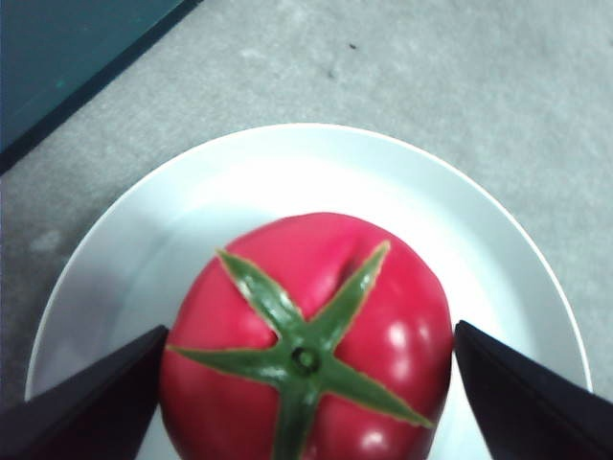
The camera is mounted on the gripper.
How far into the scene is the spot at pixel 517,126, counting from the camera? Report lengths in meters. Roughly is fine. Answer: 0.23 m
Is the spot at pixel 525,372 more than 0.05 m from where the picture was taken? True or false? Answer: true
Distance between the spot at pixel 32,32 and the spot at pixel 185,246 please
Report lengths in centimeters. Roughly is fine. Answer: 13 cm
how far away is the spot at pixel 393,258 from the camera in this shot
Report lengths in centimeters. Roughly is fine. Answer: 11 cm
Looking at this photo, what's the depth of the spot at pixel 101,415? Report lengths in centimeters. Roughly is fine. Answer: 9 cm
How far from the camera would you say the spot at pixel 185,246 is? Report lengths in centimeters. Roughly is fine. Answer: 17 cm
